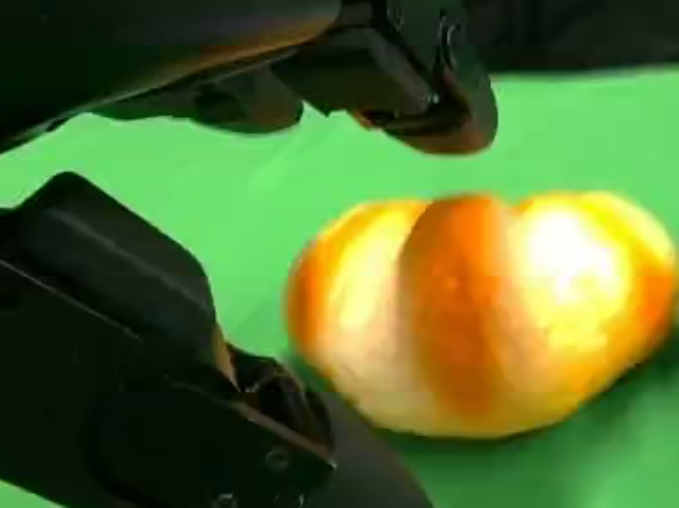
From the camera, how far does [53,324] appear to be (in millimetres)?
78

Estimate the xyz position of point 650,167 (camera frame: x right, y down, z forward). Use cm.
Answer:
(14.1, -4.0, 31.7)

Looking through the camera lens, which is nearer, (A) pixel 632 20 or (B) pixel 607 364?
(B) pixel 607 364

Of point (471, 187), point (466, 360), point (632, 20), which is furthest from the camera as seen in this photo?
point (632, 20)

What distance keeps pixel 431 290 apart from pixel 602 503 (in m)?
0.06

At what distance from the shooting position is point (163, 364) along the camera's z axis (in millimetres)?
83

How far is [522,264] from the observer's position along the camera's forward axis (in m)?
0.15

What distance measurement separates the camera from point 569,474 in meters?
0.16

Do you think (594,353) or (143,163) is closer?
(594,353)

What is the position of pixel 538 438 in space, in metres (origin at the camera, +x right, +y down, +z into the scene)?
(0.049, 0.046, 0.177)

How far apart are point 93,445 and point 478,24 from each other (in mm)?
848

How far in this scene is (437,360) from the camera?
15.4cm

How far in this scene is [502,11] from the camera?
0.83 meters

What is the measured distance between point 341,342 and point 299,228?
0.509ft

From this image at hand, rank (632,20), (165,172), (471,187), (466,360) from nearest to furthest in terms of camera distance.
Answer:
(466,360), (471,187), (165,172), (632,20)

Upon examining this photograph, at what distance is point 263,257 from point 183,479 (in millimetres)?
218

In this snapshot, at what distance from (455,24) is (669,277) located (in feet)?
0.28

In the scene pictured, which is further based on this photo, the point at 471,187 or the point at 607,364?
the point at 471,187

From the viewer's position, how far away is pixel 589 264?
16.3 cm

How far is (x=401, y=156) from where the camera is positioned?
0.39 meters

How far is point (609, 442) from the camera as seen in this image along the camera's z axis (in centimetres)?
17.1

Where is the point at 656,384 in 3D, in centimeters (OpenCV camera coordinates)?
(8.3, 3.4, 18.6)

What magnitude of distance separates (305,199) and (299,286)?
170 mm
